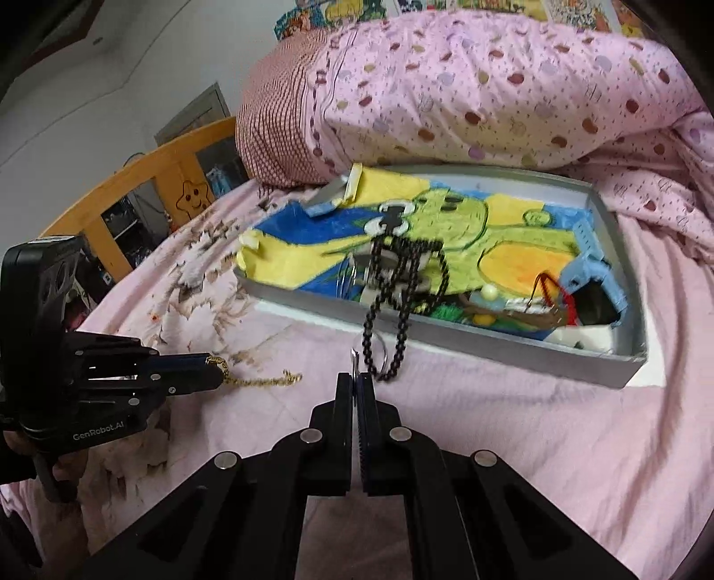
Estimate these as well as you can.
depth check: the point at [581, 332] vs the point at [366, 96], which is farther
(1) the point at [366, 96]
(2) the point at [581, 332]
1
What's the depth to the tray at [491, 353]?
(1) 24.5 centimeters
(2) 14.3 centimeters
2
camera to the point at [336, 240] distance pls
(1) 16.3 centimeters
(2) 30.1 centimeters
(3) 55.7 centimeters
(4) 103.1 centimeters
2
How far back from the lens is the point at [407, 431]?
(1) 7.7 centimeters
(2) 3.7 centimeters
1
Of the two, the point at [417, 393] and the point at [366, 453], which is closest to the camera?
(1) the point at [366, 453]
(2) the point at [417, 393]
1
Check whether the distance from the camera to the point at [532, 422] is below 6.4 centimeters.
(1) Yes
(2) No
2
